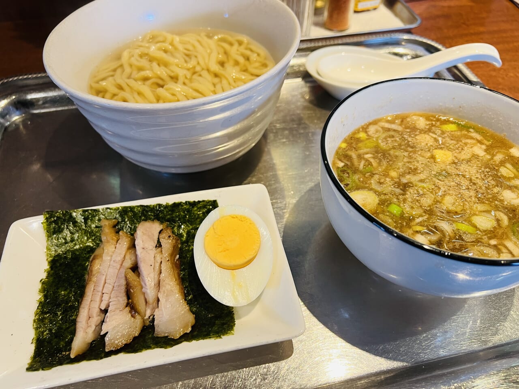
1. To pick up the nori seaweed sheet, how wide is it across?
9.0 cm.
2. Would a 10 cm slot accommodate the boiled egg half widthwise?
Yes.
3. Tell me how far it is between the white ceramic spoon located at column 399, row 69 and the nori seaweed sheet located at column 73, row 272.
28.7 cm.
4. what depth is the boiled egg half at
25.3 cm.
